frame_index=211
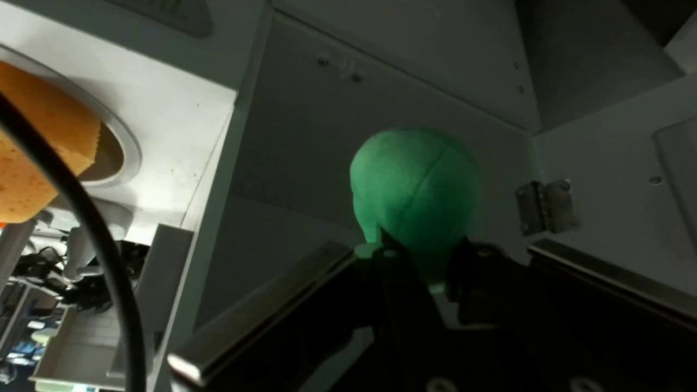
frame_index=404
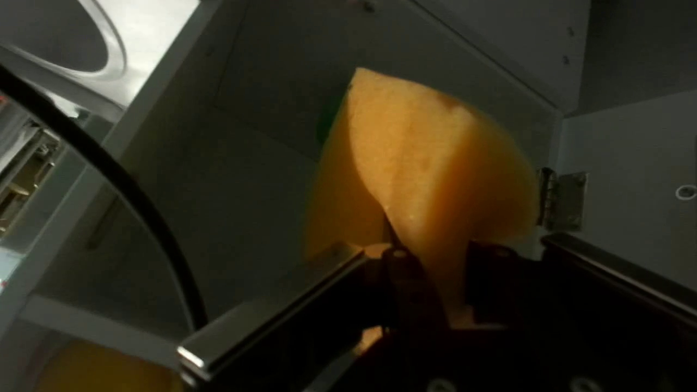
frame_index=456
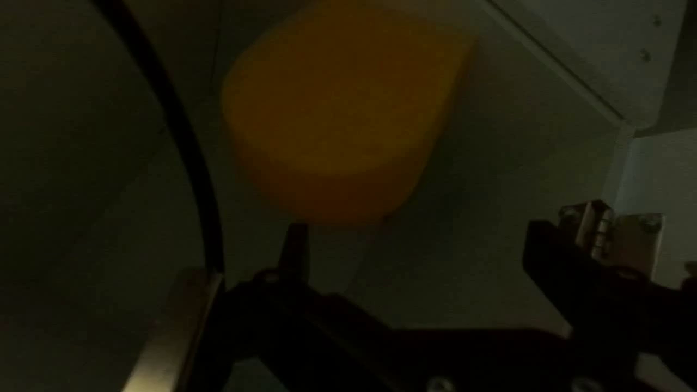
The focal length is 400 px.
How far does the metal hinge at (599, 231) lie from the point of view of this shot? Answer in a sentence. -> In this image, the depth of the metal hinge at (599, 231) is roughly 0.200 metres.
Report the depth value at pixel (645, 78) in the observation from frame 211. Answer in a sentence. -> The z-distance from the camera to pixel (645, 78) in the observation from frame 211 is 0.350 metres.
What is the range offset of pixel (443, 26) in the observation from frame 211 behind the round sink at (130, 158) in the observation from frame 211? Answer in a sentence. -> Behind the round sink at (130, 158) in the observation from frame 211, at a greater camera distance, sits pixel (443, 26) in the observation from frame 211, by 0.063 metres.
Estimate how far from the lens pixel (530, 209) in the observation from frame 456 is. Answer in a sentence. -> The distance between the lens and pixel (530, 209) in the observation from frame 456 is 0.251 metres.
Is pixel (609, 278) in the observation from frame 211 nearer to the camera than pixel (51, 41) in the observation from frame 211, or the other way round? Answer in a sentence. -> Between pixel (51, 41) in the observation from frame 211 and pixel (609, 278) in the observation from frame 211, the lens is nearest to pixel (609, 278) in the observation from frame 211.
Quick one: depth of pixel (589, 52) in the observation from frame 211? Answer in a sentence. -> Looking through the camera, pixel (589, 52) in the observation from frame 211 is about 0.393 metres away.
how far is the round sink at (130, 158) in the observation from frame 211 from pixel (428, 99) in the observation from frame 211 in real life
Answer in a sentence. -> Taking depth into account, pixel (428, 99) in the observation from frame 211 and the round sink at (130, 158) in the observation from frame 211 are 0.231 metres apart.
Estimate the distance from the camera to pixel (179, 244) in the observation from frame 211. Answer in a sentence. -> The camera's distance to pixel (179, 244) in the observation from frame 211 comes out to 0.217 metres.
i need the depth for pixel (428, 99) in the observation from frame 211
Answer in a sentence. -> Pixel (428, 99) in the observation from frame 211 lies at roughly 0.327 metres from the camera.
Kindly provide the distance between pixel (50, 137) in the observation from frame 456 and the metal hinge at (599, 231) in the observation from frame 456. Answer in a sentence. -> distance from pixel (50, 137) in the observation from frame 456 to the metal hinge at (599, 231) in the observation from frame 456 is roughly 0.303 metres
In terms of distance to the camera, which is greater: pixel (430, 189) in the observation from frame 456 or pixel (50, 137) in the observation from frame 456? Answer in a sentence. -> Of pixel (430, 189) in the observation from frame 456 and pixel (50, 137) in the observation from frame 456, the more remote from the camera is pixel (430, 189) in the observation from frame 456.
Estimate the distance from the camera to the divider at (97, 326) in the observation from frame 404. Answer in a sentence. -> The depth of the divider at (97, 326) in the observation from frame 404 is 0.150 metres.
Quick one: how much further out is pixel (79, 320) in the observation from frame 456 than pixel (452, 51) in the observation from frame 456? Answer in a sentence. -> The extra depth of pixel (79, 320) in the observation from frame 456 over pixel (452, 51) in the observation from frame 456 is 0.087 metres.
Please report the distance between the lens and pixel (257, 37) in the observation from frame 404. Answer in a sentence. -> The estimated depth of pixel (257, 37) in the observation from frame 404 from the camera is 0.342 metres.
